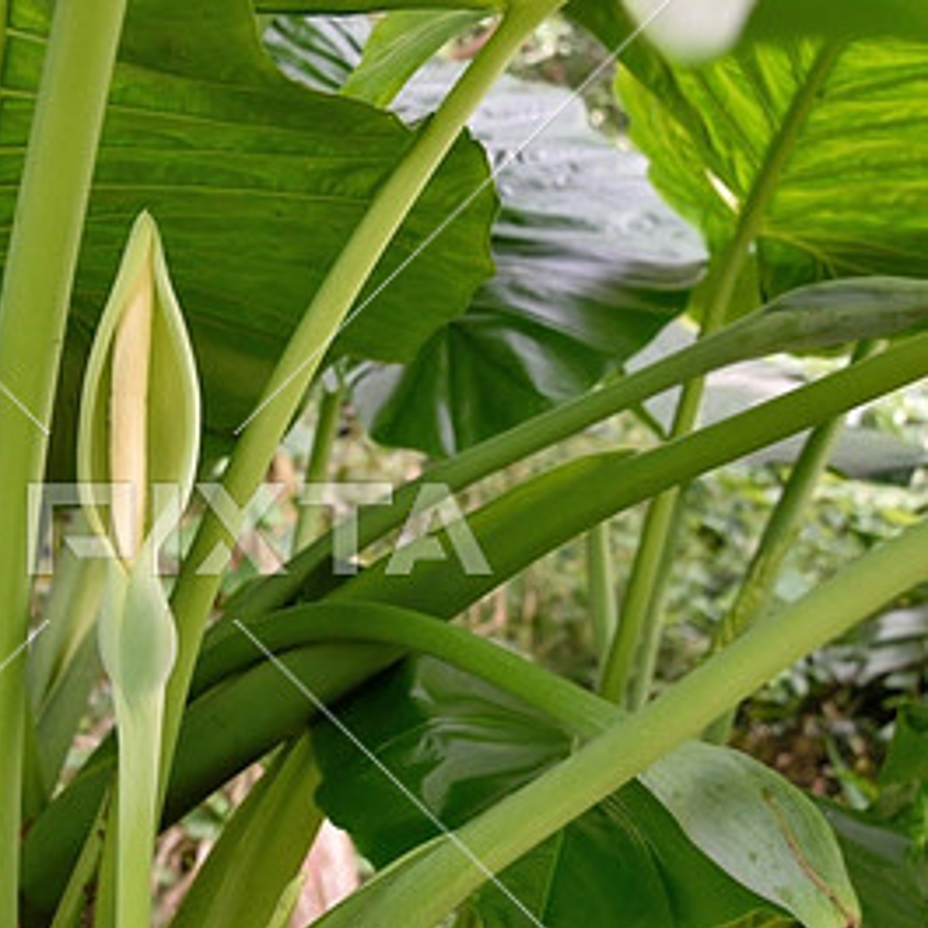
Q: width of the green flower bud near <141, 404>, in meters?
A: 0.045 m.
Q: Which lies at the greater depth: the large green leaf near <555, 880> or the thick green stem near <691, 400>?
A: The thick green stem.
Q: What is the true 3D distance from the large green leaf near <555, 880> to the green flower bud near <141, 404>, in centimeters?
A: 40.4 cm.
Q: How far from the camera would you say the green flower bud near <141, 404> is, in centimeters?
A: 97.8 cm.
